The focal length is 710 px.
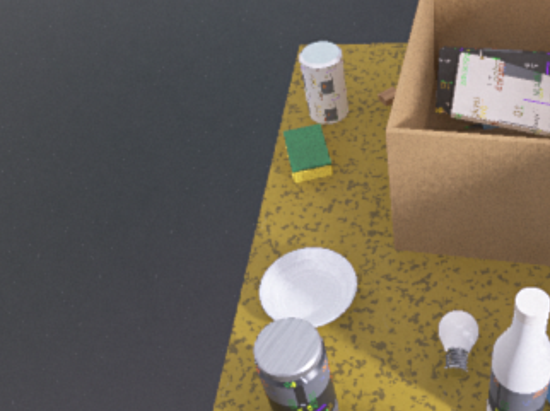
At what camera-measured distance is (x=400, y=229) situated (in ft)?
3.047

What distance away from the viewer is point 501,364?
66.8 centimetres

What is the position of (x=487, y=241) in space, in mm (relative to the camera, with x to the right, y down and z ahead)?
(278, 47, 898)

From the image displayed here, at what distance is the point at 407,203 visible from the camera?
88.7cm

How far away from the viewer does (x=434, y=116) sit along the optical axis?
112.7cm

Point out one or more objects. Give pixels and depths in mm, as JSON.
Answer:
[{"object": "sponge", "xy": [308, 152], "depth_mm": 1083}, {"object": "can", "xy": [325, 82], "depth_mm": 1093}, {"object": "jar", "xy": [296, 379], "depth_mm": 703}, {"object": "book", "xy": [514, 98], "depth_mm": 990}]

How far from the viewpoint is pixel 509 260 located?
0.914 meters

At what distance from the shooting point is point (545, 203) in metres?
0.818

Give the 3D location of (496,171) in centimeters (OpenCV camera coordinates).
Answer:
(25.9, -4.0, 80.2)

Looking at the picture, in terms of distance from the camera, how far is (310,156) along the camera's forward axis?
1.078 meters

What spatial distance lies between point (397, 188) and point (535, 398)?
0.305 m

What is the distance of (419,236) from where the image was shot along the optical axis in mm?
929
